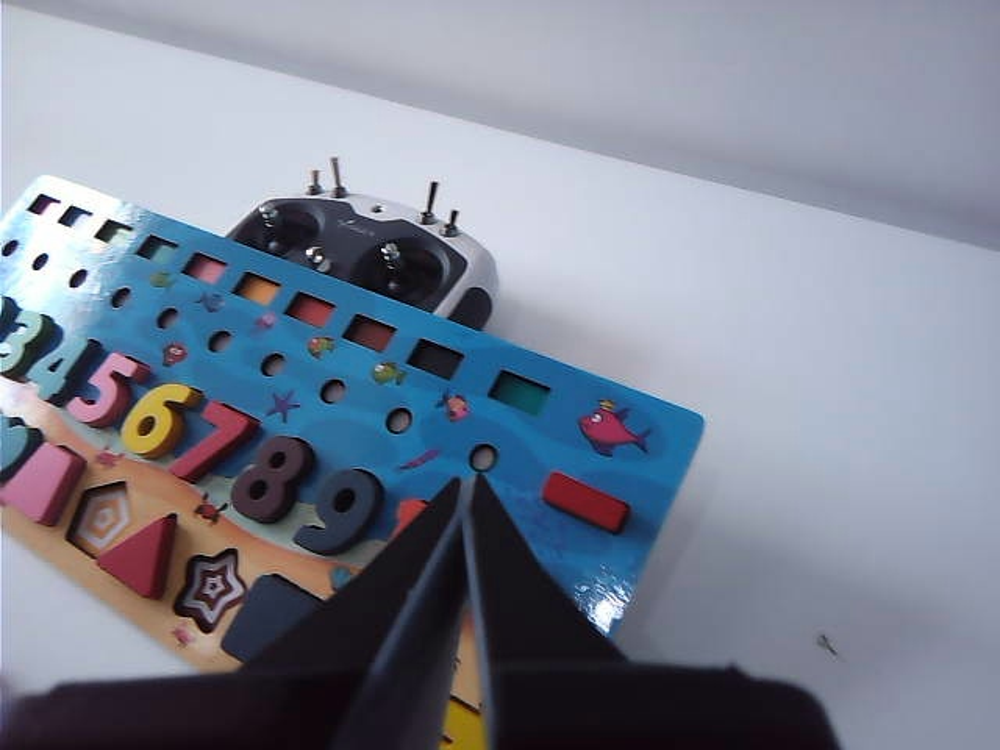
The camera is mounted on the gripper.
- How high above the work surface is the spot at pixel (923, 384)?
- 0.0cm
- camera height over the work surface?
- 29.7cm
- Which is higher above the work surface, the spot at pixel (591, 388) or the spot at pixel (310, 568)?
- the spot at pixel (591, 388)
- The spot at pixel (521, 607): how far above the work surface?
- 22.5cm
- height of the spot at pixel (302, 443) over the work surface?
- 4.3cm
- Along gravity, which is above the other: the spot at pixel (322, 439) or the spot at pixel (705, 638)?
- the spot at pixel (322, 439)
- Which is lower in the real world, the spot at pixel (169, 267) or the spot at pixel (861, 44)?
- the spot at pixel (169, 267)
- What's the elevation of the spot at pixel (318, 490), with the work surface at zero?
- 3.5cm
